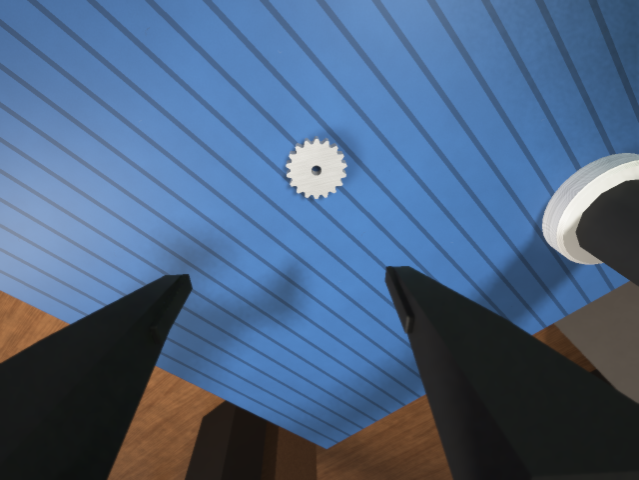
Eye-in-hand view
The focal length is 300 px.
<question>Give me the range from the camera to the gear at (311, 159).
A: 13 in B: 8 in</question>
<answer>B</answer>
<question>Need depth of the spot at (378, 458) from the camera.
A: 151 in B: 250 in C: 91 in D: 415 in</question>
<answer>C</answer>
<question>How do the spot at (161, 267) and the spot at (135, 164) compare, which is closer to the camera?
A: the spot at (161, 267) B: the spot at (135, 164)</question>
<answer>B</answer>
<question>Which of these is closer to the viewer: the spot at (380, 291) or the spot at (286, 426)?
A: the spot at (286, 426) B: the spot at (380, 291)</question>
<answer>B</answer>
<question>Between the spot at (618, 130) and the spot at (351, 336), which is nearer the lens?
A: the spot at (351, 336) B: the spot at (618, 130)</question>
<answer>B</answer>
